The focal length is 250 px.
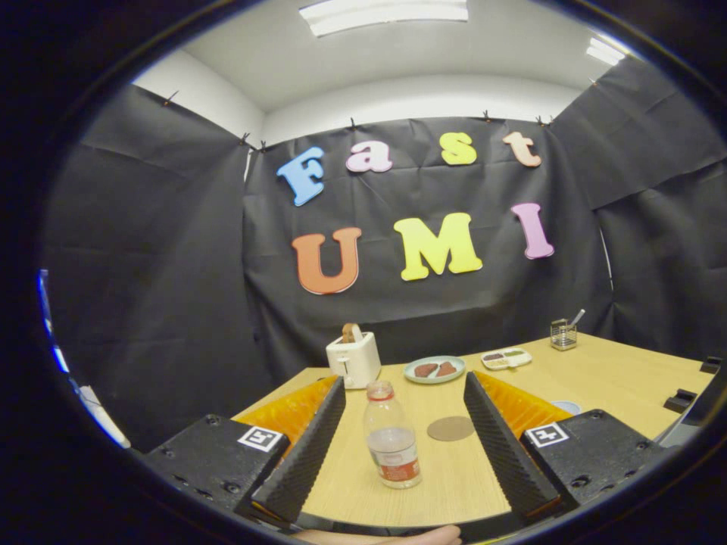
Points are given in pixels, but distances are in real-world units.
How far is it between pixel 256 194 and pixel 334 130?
1.984 feet

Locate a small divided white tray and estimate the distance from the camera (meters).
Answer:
(506, 358), 0.641 meters

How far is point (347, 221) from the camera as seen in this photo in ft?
3.582

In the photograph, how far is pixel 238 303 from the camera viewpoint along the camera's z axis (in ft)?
3.381

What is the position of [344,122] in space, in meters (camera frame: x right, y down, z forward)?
(-0.159, -1.068, 1.273)

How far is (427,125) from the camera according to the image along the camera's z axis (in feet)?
3.659

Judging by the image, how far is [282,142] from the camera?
1.276 metres

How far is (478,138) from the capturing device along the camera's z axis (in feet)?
3.427

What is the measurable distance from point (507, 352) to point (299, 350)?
0.865 m

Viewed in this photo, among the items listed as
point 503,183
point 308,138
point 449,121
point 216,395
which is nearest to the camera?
point 216,395

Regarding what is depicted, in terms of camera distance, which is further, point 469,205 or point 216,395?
point 469,205

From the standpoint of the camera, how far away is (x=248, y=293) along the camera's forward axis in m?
1.105

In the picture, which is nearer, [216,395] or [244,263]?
[216,395]

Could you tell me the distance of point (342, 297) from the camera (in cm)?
103.4

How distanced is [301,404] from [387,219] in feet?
3.337

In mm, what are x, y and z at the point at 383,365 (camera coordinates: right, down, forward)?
(65, 395, 855)

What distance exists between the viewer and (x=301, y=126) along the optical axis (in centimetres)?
134.5

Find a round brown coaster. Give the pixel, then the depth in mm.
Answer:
(451, 428), 354 mm

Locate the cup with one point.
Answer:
(567, 406)

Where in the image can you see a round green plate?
(434, 369)

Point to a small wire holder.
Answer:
[563, 334]

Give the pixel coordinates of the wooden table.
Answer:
[613,375]

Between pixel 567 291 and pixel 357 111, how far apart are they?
1.675 m
